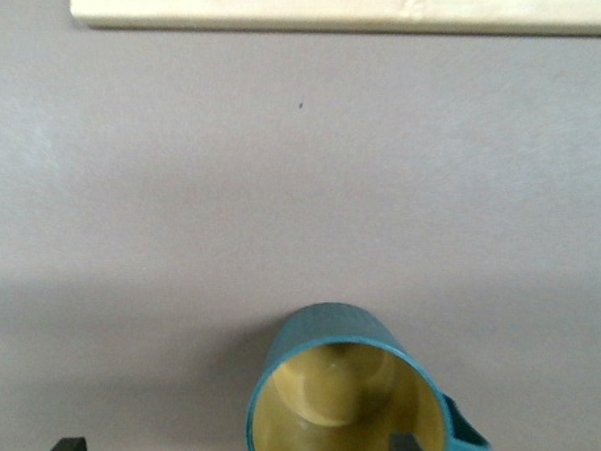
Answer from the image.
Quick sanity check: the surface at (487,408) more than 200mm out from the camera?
yes

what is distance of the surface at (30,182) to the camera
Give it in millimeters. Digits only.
295

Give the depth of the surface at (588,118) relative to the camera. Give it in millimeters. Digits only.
288

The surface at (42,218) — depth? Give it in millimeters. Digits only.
295

